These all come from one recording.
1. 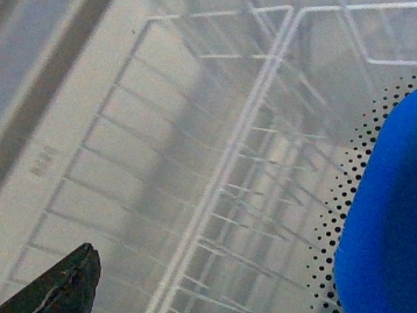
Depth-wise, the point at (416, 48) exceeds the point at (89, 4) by 14.3 centimetres.
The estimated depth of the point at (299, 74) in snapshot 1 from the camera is 49.7 centimetres.
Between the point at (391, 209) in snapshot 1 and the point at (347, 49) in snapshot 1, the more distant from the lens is the point at (347, 49) in snapshot 1.
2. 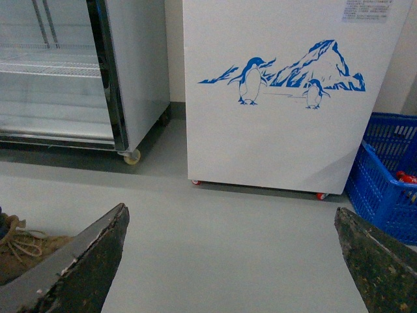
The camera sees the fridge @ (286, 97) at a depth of 70.9 centimetres.
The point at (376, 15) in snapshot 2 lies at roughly 58.7 centimetres from the camera.
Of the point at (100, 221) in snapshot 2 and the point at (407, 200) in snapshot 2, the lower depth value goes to the point at (100, 221) in snapshot 2.
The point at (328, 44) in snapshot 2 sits 62.6 centimetres from the camera.
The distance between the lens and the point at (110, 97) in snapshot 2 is 79.1 centimetres.
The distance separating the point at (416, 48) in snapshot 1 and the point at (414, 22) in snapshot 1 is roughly 2.9 centimetres.
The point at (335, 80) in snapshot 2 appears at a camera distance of 66.6 centimetres.
